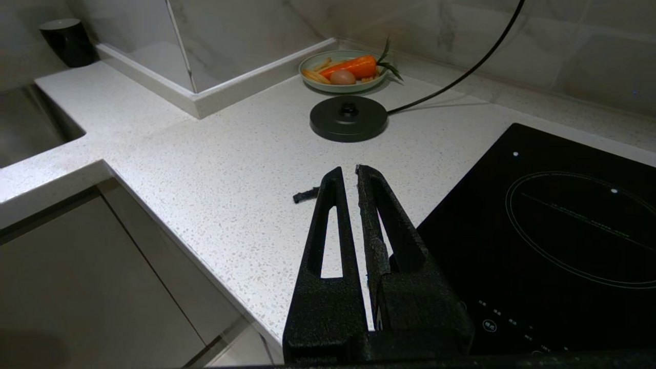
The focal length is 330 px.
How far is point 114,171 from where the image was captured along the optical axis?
53.3cm

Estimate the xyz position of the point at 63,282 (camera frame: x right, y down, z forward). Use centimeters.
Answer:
(-49.4, 18.0, 60.7)

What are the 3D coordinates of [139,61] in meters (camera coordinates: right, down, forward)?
(-0.416, -0.272, 0.715)

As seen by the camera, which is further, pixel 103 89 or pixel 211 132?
pixel 103 89

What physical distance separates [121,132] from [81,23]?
1.390ft

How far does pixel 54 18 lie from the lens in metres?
0.856

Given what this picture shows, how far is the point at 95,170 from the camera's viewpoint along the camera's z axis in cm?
55.0

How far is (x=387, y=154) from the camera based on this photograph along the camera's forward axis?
0.530 metres

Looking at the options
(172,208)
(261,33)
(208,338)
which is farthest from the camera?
(208,338)

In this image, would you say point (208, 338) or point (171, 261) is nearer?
point (171, 261)

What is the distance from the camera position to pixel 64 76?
31.38 inches

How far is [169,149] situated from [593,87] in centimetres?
71.2

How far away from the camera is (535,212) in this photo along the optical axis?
1.384ft

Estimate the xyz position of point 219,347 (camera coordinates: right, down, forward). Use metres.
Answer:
(-0.365, 0.540, 1.091)

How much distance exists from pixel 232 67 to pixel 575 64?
60.6cm

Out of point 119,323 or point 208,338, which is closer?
point 119,323

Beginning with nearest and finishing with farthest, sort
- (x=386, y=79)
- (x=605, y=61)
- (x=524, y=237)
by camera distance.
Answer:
1. (x=524, y=237)
2. (x=605, y=61)
3. (x=386, y=79)

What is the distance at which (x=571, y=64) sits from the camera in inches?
21.11

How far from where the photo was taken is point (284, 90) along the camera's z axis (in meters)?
0.708

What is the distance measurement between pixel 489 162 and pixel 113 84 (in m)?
0.809

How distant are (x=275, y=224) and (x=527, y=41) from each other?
0.523m

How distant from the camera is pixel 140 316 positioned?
78.3cm

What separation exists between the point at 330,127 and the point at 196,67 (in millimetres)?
268
